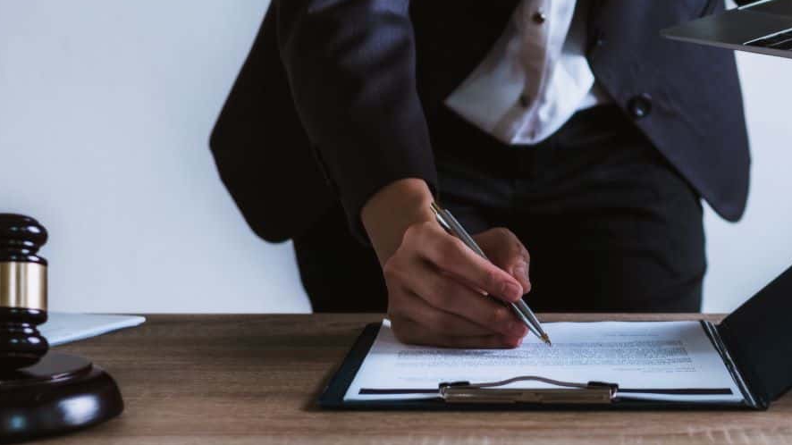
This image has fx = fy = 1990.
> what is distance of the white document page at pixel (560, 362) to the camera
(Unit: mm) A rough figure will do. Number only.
1144
